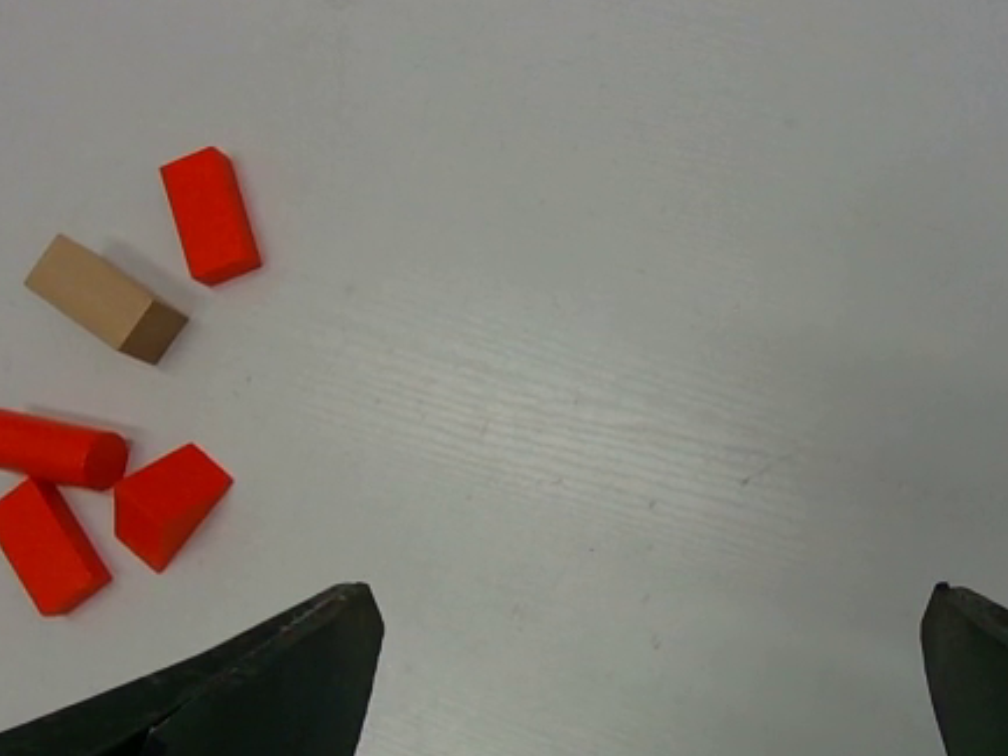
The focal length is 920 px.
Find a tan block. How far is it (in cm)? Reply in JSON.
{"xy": [110, 305], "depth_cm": 34.6}
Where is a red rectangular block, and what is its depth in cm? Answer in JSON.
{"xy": [210, 212], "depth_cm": 36.0}
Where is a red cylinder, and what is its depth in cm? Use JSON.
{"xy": [59, 452], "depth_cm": 34.4}
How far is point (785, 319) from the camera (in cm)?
34.6
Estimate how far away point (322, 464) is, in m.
0.357
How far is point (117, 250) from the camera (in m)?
0.374
